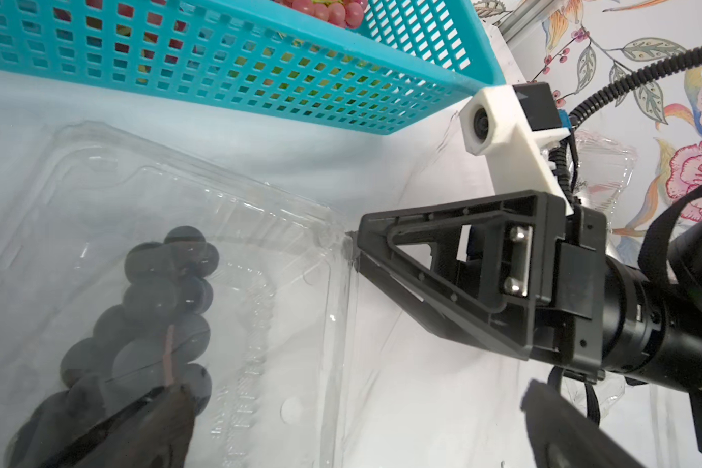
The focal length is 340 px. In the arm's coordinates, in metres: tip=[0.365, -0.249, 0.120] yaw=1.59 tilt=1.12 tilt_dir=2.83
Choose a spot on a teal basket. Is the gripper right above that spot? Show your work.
Teal basket: pixel (54, 3)
Where the gripper would land: (240, 418)
Offset right in the image ~ -0.120 m
Offset up in the image ~ 0.129 m
Image right, in the arm's axes = (cos(yaw), sin(yaw)) = (cos(1.59), sin(1.59)) = (-0.019, 1.000)
Image up, in the arm's axes = (-sin(yaw), cos(yaw)) = (-1.000, -0.019)
Move = offset right * image right + offset up * image up = -0.120 * (-0.019, 1.000) + 0.129 * (-1.000, -0.019) = (-0.127, -0.122) m
New position = tip + move = (0.365, -0.249) + (-0.127, -0.122) = (0.238, -0.371) m
Distance to move = sqrt((-0.127)**2 + (-0.122)**2) = 0.176 m
Lined up (within 0.02 m)? 0.176 >= 0.02, so no
